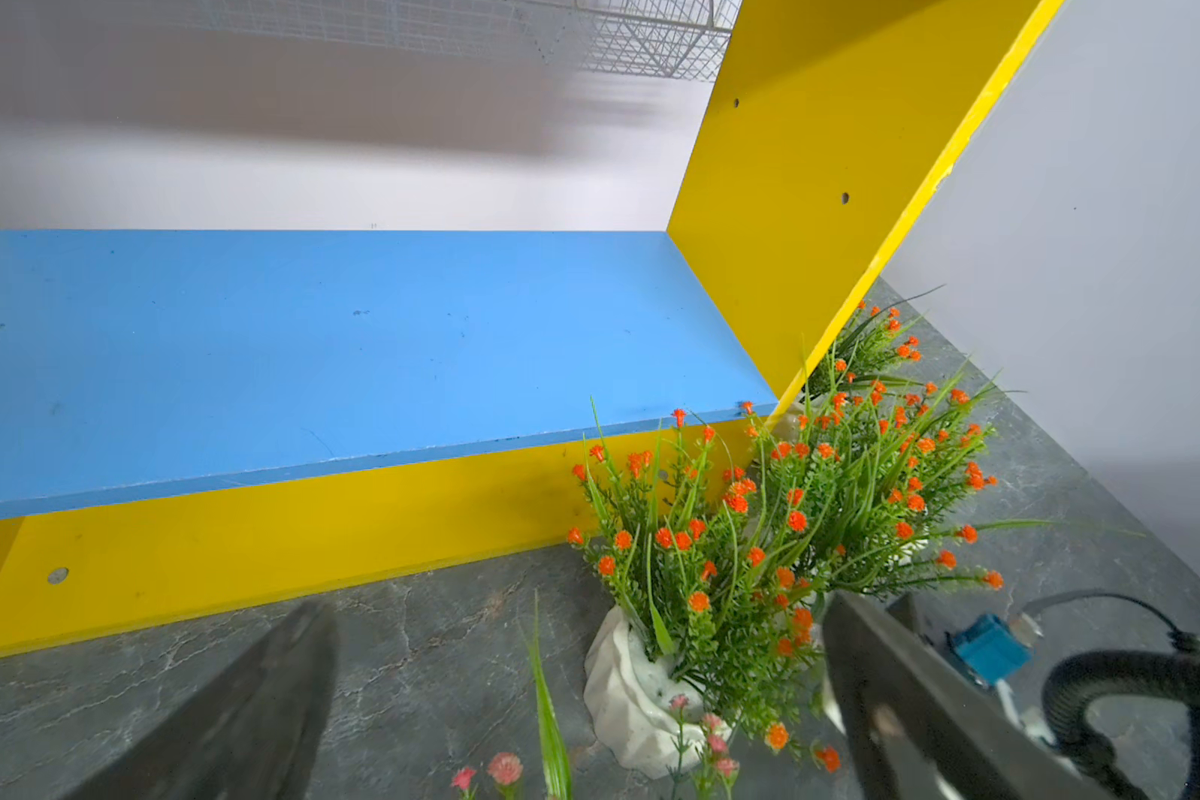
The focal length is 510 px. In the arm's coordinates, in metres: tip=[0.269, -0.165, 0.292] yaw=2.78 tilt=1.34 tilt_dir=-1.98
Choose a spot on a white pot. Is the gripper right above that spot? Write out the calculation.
White pot: at (633, 689)
Going straight down, the gripper lands at: (495, 795)
Gap right in the picture ~ 0.076 m
Gap up in the picture ~ 0.054 m
Picture right, in the arm's axes = (cos(yaw), sin(yaw)) = (cos(2.78), sin(2.78)) = (-0.935, 0.354)
Picture up, in the arm's axes = (-sin(yaw), cos(yaw)) = (-0.354, -0.935)
Move = gap right * picture right + gap up * picture up = 0.076 * (-0.935, 0.354) + 0.054 * (-0.354, -0.935) = (-0.090, -0.024) m
New position = tip + move = (0.269, -0.165) + (-0.090, -0.024) = (0.179, -0.189) m
Length of the move = sqrt((-0.090)**2 + (-0.024)**2) = 0.093 m
Lined up (within 0.02 m)? 0.093 >= 0.02, so no
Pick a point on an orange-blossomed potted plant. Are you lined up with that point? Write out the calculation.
Orange-blossomed potted plant: at (697, 553)
Going straight down, the gripper lands at: (495, 795)
Gap right in the picture ~ 0.089 m
Gap up in the picture ~ 0.087 m
Picture right, in the arm's axes = (cos(yaw), sin(yaw)) = (cos(2.78), sin(2.78)) = (-0.935, 0.354)
Picture up, in the arm's axes = (-sin(yaw), cos(yaw)) = (-0.354, -0.935)
Move = gap right * picture right + gap up * picture up = 0.089 * (-0.935, 0.354) + 0.087 * (-0.354, -0.935) = (-0.114, -0.050) m
New position = tip + move = (0.269, -0.165) + (-0.114, -0.050) = (0.155, -0.215) m
Length of the move = sqrt((-0.114)**2 + (-0.050)**2) = 0.124 m
Lined up (within 0.02 m)? 0.124 >= 0.02, so no
